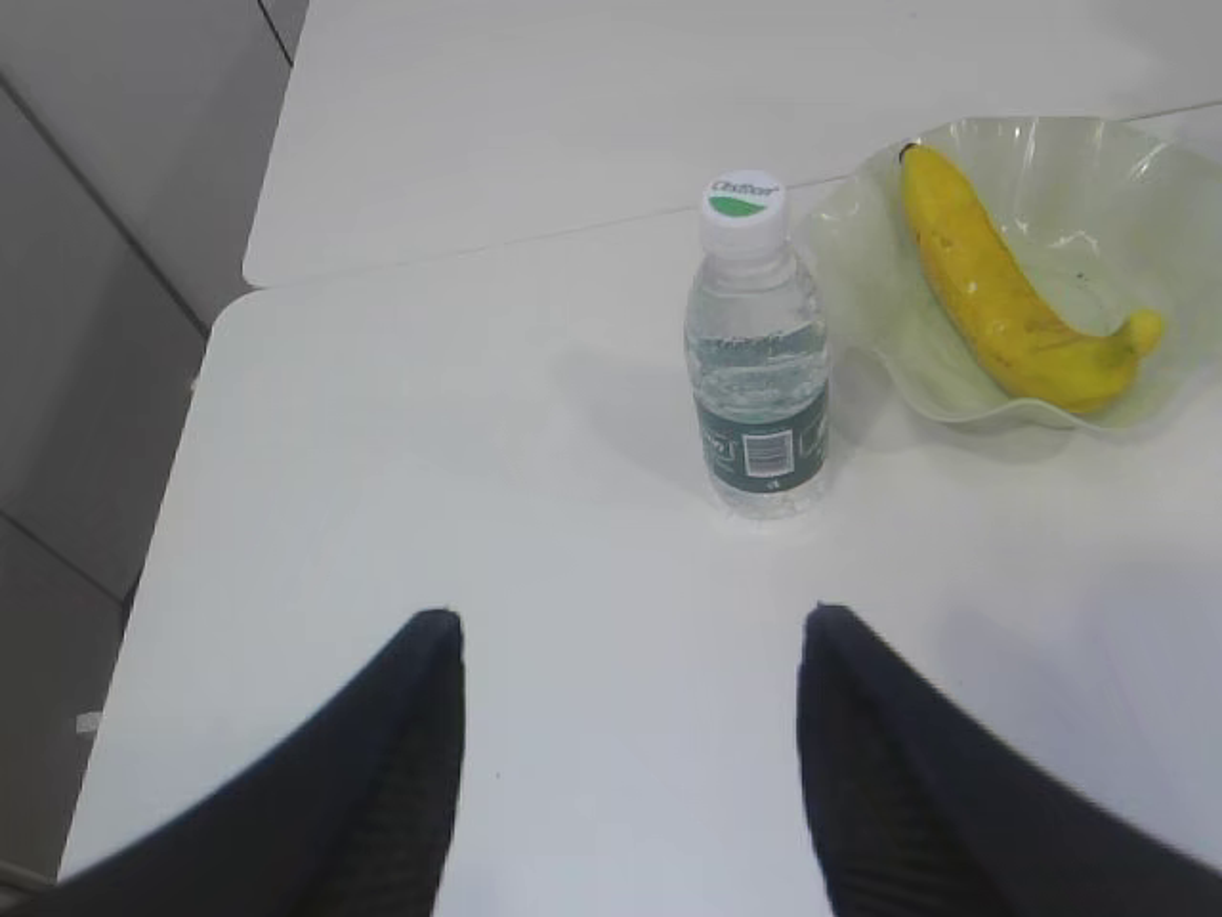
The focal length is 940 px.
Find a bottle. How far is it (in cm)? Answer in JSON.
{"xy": [758, 352], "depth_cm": 36.1}
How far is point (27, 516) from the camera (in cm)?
103.8
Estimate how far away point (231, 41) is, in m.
1.079
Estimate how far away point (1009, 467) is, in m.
0.436
